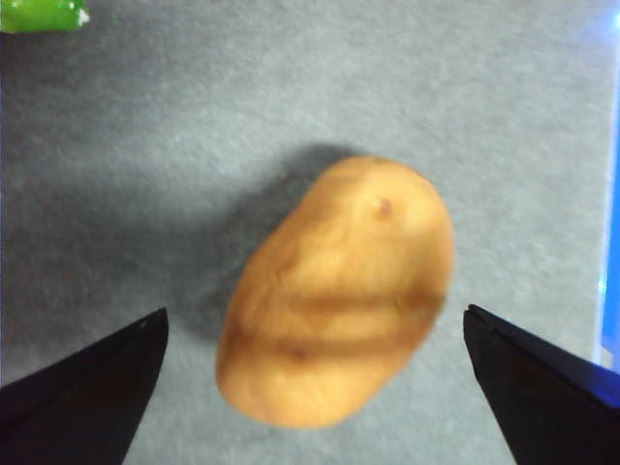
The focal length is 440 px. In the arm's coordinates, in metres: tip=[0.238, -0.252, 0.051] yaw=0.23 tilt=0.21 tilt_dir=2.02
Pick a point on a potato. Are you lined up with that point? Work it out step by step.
Potato: pixel (339, 292)
Going straight down, the gripper lands at: (317, 322)
Gap right in the picture ~ 0.006 m
Gap up in the picture ~ 0.012 m
Picture right, in the arm's axes = (cos(yaw), sin(yaw)) = (cos(0.23), sin(0.23)) = (0.974, 0.228)
Picture up, in the arm's axes = (-sin(yaw), cos(yaw)) = (-0.228, 0.974)
Move = gap right * picture right + gap up * picture up = 0.006 * (0.974, 0.228) + 0.012 * (-0.228, 0.974) = (0.003, 0.013) m
Target = tip + move = (0.238, -0.252) + (0.003, 0.013) = (0.241, -0.239) m
Length of the move = sqrt(0.003**2 + 0.013**2) = 0.013 m
Lined up (within 0.02 m)? 0.013 < 0.02, so yes
